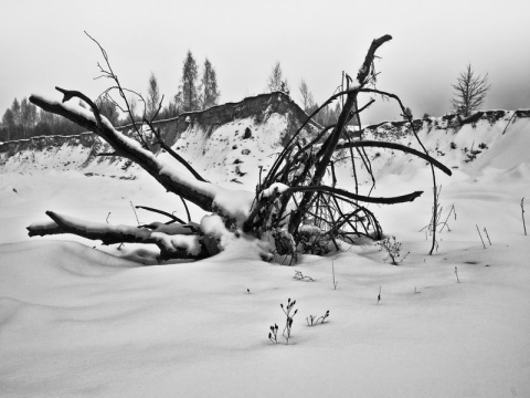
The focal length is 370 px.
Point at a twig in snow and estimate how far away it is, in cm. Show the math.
Pixel: (288, 318)
Edges: (286, 343), (289, 299)
Size in pixels = √((289 − 286)² + (343 − 299)²) = 44 px
Actual size ≈ 18.1 cm
Distance from the camera = focal length × actual size ÷ size in pixels = 370 × 18.1 ÷ 44 = 152.2 cm
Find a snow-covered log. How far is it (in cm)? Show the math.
Pixel: (131, 152)
Edges: (30, 96), (213, 200)
Size in pixels = √((213 − 30)² + (200 − 96)²) = 210 px
Actual size ≈ 165.6 cm
Distance from the camera = focal length × actual size ÷ size in pixels = 370 × 165.6 ÷ 210 = 291.8 cm
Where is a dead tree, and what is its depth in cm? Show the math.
Pixel: (263, 211)
Edges: (28, 228), (448, 171)
Size in pixels = √((448 − 28)² + (228 − 171)²) = 424 px
Actual size ≈ 343.6 cm
Distance from the camera = focal length × actual size ÷ size in pixels = 370 × 343.6 ÷ 424 = 299.8 cm
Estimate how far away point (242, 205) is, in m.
2.907
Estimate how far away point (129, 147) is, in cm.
287.5
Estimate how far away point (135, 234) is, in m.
2.892
